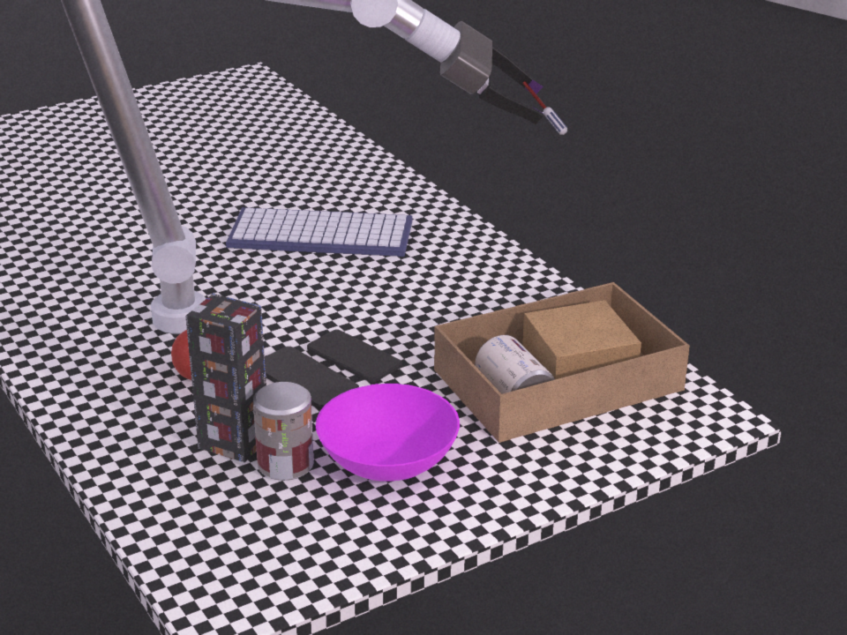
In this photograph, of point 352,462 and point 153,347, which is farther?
point 153,347

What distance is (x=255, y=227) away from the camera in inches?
96.64

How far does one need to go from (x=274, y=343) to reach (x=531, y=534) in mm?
562

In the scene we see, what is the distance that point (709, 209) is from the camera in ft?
13.179

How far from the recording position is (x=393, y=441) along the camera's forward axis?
6.381 feet

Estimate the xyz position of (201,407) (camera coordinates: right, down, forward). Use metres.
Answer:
(-0.291, 0.118, 1.895)

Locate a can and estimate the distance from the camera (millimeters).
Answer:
(510, 365), 1982 millimeters

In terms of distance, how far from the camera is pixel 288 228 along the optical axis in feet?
8.044

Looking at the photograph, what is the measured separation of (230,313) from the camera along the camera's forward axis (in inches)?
72.17

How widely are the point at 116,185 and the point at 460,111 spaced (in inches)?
84.02

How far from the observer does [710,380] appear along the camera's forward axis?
6.832ft

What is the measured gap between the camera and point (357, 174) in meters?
2.679

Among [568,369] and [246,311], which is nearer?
[246,311]

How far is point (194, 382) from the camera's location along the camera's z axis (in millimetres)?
1879

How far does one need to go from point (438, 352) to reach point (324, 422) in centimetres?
24.3

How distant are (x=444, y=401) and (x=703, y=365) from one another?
1527 mm

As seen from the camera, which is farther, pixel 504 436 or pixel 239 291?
pixel 239 291

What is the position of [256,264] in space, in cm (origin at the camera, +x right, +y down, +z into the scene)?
(-27.6, -8.8, 238.0)
